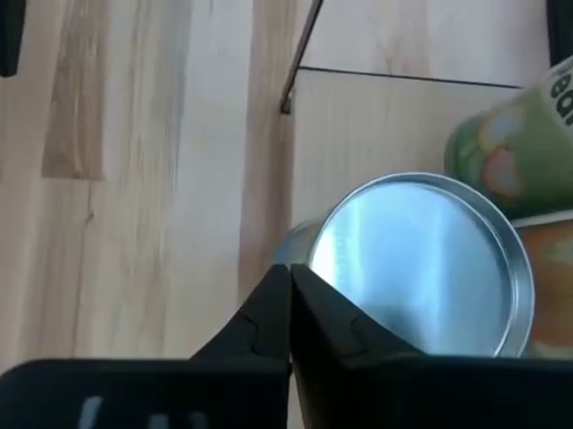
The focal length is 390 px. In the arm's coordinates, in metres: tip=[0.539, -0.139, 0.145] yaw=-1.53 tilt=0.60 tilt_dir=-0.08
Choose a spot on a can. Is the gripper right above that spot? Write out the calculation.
Can: pixel (537, 153)
Going straight down, the gripper lands at: (248, 298)
Error right in the picture: about 0.111 m
Error up in the picture: about 0.057 m
Picture right, in the arm's axes = (cos(yaw), sin(yaw)) = (cos(-1.53), sin(-1.53)) = (0.041, -0.999)
Picture up, in the arm's axes = (-sin(yaw), cos(yaw)) = (0.999, 0.041)
Move = error right * picture right + error up * picture up = 0.111 * (0.041, -0.999) + 0.057 * (0.999, 0.041) = (0.061, -0.109) m
Target = tip + move = (0.539, -0.139) + (0.061, -0.109) = (0.600, -0.248) m
Distance to move = sqrt(0.061^2 + (-0.109)^2) = 0.125 m
Lined up (within 0.02 m)? 0.125 >= 0.02, so no
